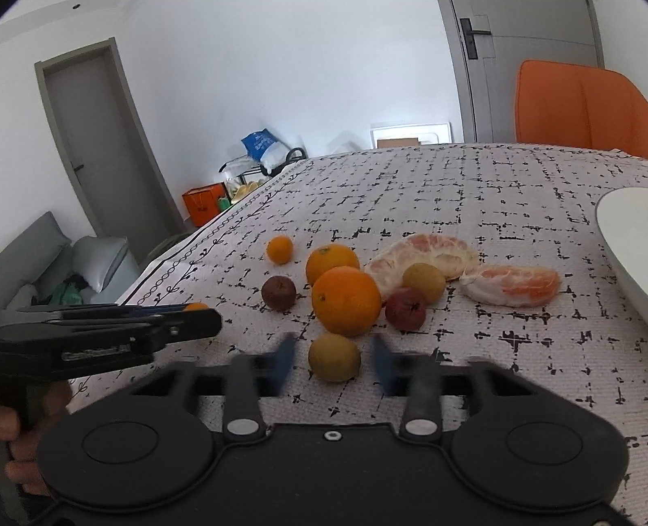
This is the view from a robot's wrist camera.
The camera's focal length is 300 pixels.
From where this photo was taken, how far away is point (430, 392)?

2.7 inches

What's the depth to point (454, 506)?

1.3 inches

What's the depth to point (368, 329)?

7.1 inches

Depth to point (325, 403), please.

5.8 inches

